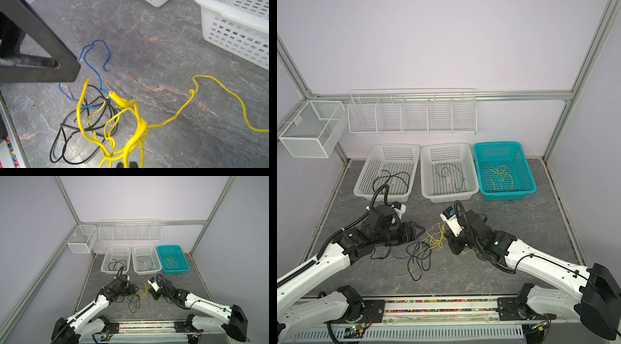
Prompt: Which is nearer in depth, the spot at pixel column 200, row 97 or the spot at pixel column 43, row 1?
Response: The spot at pixel column 200, row 97

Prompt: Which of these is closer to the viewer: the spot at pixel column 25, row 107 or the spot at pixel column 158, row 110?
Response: The spot at pixel column 158, row 110

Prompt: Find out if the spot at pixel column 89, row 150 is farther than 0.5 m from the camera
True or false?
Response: False

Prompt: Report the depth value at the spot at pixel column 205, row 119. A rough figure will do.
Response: 0.24 m

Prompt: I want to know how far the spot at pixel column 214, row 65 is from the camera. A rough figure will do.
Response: 0.28 m

